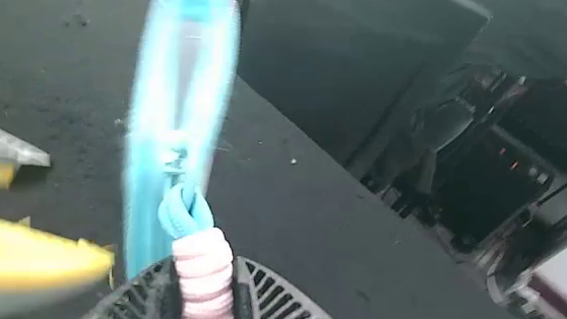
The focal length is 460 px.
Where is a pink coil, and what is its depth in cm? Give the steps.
Location: (202, 253)
Opposite edges: (183, 298), (231, 292)
Size in pixels = √((231 - 183)² + (298 - 292)²) = 48 px
Real size ≈ 1.3 cm
Distance from the camera = focal length × real size / size in pixels = 460 × 1.3 / 48 = 12.5 cm
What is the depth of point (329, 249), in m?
0.437
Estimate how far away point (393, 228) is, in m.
0.491
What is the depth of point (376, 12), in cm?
65.1
